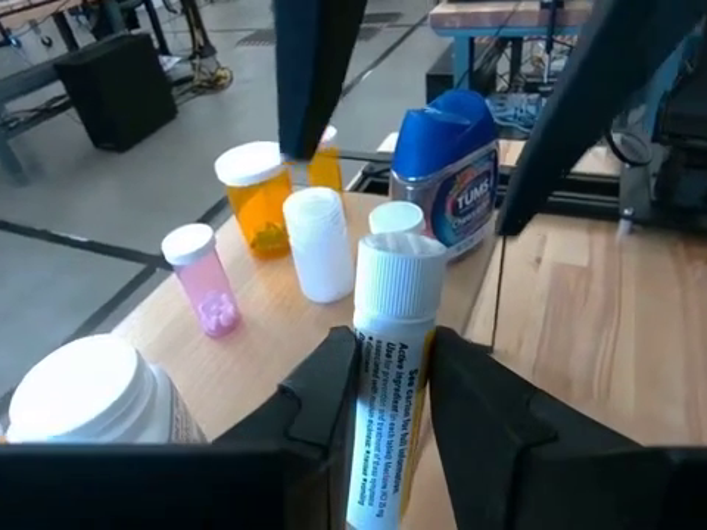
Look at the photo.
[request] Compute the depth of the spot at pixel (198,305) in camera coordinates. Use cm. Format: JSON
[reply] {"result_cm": 26.0}
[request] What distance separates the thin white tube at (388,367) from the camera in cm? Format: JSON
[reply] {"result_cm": 10.1}
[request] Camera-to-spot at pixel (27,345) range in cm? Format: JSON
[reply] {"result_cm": 169.5}
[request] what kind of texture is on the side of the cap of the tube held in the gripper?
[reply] fine vertical ridges
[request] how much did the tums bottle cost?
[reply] can't tell from the photo
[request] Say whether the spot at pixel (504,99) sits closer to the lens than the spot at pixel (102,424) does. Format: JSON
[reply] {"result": false}
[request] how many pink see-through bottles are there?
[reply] just one
